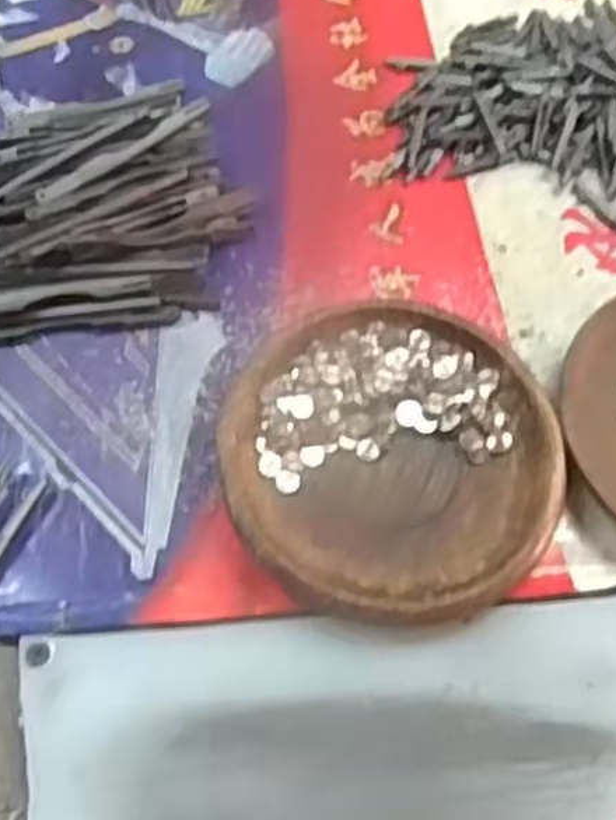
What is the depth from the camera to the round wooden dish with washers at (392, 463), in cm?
33.8
